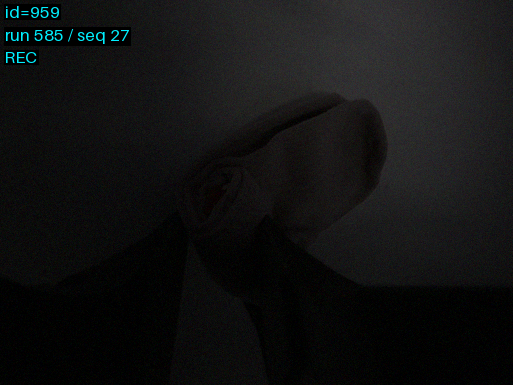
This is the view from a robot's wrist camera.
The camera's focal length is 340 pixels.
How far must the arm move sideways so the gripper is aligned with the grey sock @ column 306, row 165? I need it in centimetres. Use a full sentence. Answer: In the left-right direction, the grey sock @ column 306, row 165 is displaced from the claw by 3.7 centimeters right.
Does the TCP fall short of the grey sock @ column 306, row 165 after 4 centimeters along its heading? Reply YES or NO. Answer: NO
